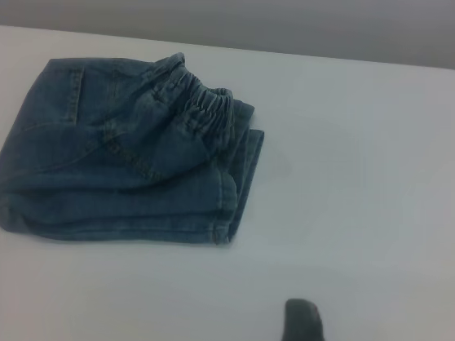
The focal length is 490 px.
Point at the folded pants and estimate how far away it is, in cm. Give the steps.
Location: (112, 163)
Endpoints: (4, 143), (260, 150)
Span in the image = √((260 - 4)² + (150 - 143)²) = 256 px
Real span ≈ 29.1 cm
Depth = focal length · real span / span in the image = 490 · 29.1 / 256 = 55.7 cm
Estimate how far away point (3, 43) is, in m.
0.743
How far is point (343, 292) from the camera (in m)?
0.499
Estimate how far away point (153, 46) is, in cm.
75.7
